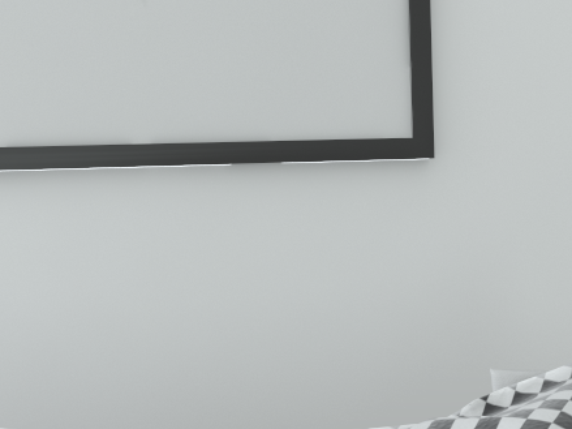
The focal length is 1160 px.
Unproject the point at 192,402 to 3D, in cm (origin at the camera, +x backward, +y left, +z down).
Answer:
(-106, 9, 17)

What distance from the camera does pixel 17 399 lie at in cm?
102

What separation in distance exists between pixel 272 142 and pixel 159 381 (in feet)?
0.79

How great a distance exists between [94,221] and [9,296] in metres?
0.10

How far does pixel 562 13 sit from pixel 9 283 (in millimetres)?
585

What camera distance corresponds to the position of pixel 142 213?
1.05 meters

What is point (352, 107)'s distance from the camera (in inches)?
42.4

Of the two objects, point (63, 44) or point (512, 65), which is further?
point (512, 65)

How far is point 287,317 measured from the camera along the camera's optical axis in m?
1.08

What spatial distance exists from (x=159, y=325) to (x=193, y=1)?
0.96ft

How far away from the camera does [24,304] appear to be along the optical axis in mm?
1025

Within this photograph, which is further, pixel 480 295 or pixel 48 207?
pixel 480 295

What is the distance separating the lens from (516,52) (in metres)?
1.12

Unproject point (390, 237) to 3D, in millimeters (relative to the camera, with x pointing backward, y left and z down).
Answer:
(-1098, -99, 22)

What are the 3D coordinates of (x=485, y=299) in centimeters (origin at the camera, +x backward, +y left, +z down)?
(-112, -19, 8)

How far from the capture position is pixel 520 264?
44.4 inches

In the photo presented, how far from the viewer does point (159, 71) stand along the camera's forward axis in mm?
1038

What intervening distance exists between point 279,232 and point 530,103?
28 cm

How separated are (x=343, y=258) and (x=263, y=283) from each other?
0.26 feet

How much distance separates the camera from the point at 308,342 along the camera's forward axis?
108cm
